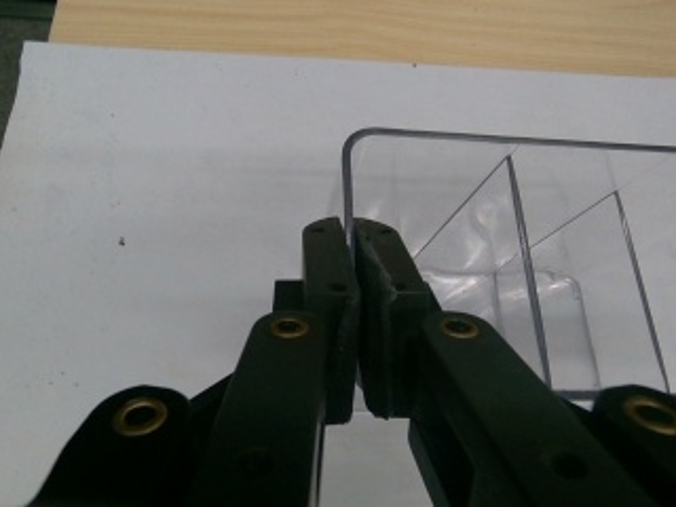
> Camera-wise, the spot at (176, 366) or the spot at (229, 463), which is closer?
the spot at (229, 463)
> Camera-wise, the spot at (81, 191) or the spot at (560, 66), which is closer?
the spot at (81, 191)
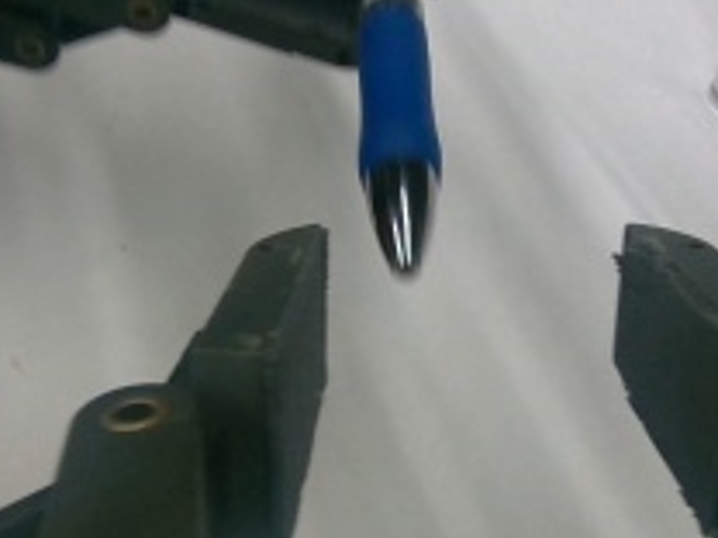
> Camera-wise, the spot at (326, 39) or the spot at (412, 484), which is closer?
the spot at (326, 39)
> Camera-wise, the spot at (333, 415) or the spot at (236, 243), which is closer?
the spot at (333, 415)
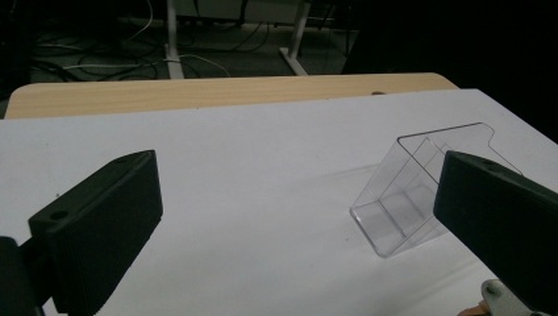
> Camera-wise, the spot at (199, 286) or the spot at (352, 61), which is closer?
the spot at (199, 286)
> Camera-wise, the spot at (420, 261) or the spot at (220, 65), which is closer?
the spot at (420, 261)
